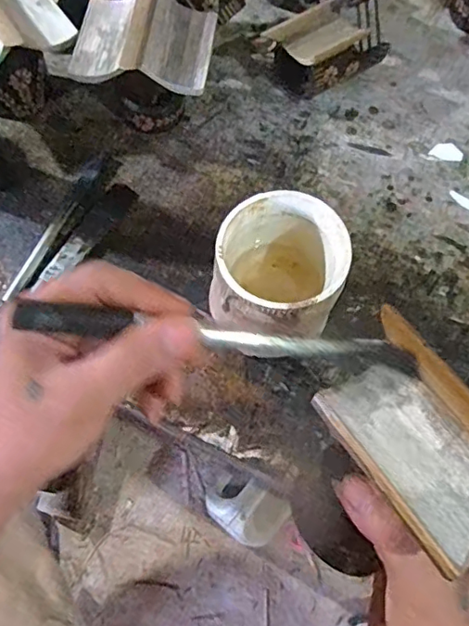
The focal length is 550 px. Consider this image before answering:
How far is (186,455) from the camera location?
964 mm

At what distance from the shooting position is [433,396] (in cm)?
29.7

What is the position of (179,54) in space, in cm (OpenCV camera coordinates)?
(-5.0, -23.7, 48.4)

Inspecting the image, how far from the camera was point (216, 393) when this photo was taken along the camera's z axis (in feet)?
1.525

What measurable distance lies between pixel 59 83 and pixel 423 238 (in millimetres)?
401

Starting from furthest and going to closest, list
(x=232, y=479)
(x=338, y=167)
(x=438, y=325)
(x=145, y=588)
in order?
1. (x=145, y=588)
2. (x=232, y=479)
3. (x=338, y=167)
4. (x=438, y=325)

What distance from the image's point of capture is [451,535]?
0.262 meters

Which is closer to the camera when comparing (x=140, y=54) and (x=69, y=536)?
(x=140, y=54)

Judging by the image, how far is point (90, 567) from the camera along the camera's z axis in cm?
89.6

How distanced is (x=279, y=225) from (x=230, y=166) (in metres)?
0.137

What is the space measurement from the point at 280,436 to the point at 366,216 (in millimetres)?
233

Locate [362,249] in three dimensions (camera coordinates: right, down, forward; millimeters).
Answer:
(123, -63, 528)

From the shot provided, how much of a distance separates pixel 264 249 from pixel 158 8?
0.245 meters

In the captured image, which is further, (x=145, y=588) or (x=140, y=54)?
(x=145, y=588)

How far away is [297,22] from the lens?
0.527 meters

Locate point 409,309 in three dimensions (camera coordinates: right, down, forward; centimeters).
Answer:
(15.9, -0.5, 51.1)

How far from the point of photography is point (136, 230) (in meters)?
0.516

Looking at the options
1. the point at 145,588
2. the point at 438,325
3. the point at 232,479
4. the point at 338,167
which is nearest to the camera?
the point at 438,325

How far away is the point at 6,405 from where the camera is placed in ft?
0.845

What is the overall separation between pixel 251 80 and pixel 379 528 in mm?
495

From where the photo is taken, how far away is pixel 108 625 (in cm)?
87.3

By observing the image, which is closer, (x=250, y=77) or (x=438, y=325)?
(x=438, y=325)

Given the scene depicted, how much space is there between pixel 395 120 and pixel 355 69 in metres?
0.069
